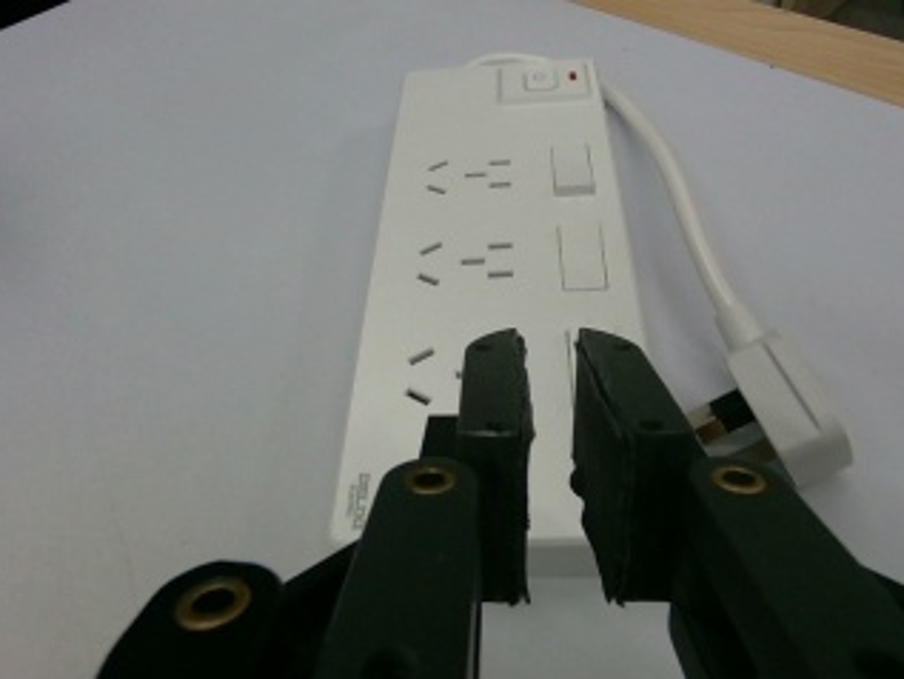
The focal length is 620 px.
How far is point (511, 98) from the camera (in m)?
0.26
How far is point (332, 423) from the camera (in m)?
0.20
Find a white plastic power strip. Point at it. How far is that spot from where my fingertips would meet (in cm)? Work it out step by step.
Where the fingertips would meet: pixel (543, 389), depth ≈ 11.2 cm
White plastic power strip: pixel (503, 255), depth ≈ 20.4 cm
Ahead = object depth − fingertip depth = 20.4 − 11.2 = 9.2 cm
Right of the fingertips ≈ -0.6 cm
Down from the fingertips ≈ -3.7 cm
Straight-line distance = √(ahead² + right² + down²) = √(9.2² + (-0.6)² + (-3.7)²) = 9.9 cm
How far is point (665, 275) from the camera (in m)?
0.23
